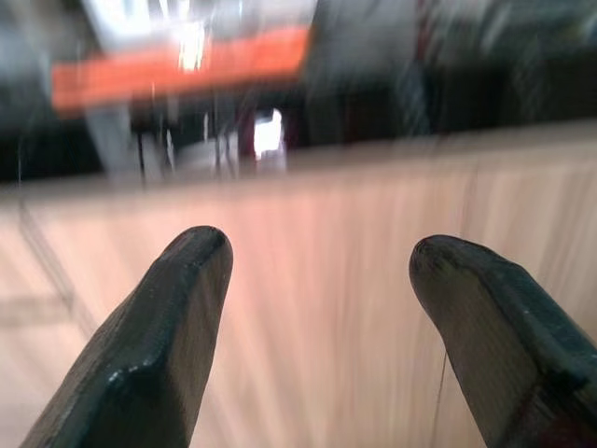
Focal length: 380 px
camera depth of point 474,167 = 36.2 cm
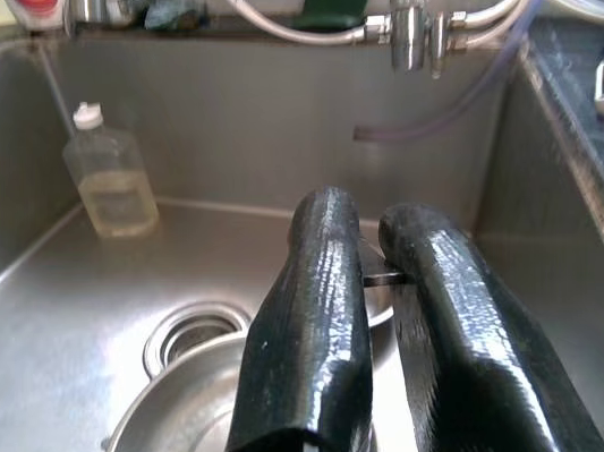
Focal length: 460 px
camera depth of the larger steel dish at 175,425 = 36.7 cm
